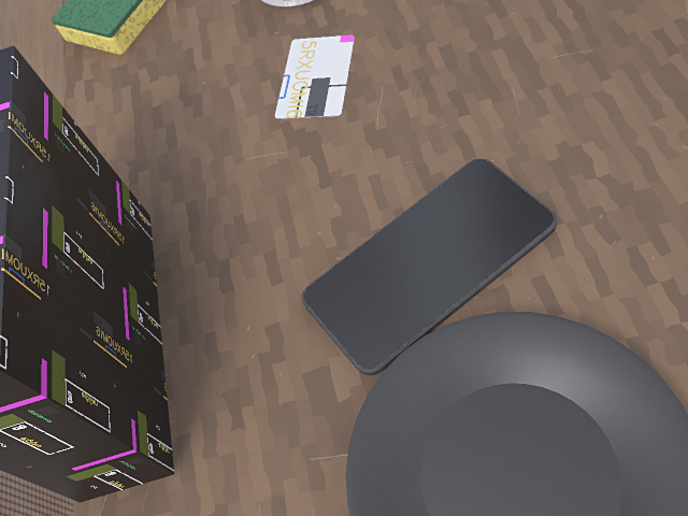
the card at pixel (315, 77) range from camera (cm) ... 57.1
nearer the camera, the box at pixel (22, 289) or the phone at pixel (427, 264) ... box
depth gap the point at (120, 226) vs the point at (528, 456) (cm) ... 8.1
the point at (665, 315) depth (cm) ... 41.3
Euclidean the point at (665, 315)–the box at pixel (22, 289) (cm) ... 34.4
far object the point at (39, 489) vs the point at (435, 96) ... point at (39, 489)
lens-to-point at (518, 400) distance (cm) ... 40.3
